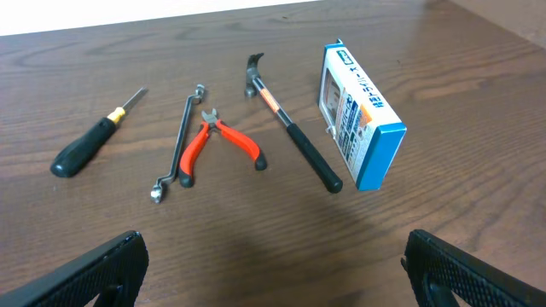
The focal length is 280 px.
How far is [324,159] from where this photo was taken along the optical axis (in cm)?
26.6

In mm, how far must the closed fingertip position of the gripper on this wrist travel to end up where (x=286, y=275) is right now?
124

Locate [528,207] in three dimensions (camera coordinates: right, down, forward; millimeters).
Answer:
(227, 49, 241)

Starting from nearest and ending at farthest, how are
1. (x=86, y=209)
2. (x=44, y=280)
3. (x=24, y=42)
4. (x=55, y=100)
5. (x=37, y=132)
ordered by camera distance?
(x=44, y=280) → (x=86, y=209) → (x=37, y=132) → (x=55, y=100) → (x=24, y=42)

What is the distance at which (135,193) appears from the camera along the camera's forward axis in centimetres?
25.3

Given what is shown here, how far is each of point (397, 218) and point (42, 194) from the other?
0.319 meters

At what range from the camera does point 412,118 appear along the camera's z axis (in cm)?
32.0

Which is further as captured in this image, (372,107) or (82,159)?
(82,159)

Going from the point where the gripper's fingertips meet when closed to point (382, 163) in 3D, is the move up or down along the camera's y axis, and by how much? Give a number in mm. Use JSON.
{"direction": "up", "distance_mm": 26}

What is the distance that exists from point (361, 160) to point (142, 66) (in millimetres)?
337

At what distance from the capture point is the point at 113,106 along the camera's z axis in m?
0.338

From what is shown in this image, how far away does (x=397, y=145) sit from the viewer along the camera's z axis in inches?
8.31

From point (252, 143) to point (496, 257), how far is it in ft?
0.734

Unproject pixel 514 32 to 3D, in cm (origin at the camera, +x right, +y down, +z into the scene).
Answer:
(41.2, -20.2, 46.5)

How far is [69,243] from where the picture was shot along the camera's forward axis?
221mm

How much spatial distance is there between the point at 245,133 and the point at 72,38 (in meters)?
0.378

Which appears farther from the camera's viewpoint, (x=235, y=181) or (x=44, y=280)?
(x=235, y=181)

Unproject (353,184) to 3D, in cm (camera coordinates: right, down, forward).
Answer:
(7.8, 3.0, 25.9)

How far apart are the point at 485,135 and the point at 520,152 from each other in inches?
1.37

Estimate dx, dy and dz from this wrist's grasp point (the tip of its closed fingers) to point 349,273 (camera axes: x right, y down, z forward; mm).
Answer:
(59, 55, 110)

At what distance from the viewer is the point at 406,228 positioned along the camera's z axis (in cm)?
22.9

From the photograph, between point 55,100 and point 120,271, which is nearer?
point 120,271

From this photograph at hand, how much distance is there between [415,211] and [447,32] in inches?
15.14

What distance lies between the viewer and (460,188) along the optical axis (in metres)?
0.254

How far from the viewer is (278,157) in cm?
28.1

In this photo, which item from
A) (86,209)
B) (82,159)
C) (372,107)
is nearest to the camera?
(372,107)

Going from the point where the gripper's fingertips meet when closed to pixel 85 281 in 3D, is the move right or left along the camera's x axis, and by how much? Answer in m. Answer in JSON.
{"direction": "left", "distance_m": 0.045}
